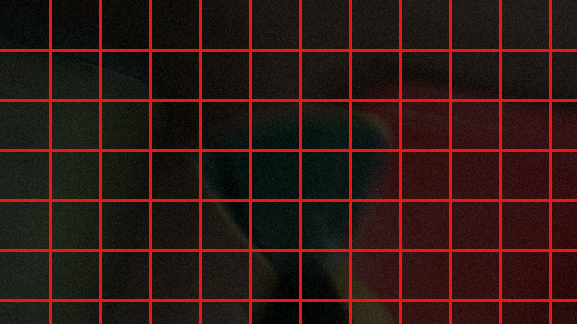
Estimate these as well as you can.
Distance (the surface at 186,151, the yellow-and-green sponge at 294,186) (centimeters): 11.9
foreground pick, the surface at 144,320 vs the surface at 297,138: surface at 297,138
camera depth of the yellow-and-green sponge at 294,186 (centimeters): 9.2
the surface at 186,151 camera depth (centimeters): 19.6
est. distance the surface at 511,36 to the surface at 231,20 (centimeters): 17.1
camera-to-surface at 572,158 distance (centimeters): 21.3
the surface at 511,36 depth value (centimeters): 21.2
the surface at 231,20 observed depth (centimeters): 19.9
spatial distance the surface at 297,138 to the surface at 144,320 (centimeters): 15.9
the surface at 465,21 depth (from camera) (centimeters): 21.0
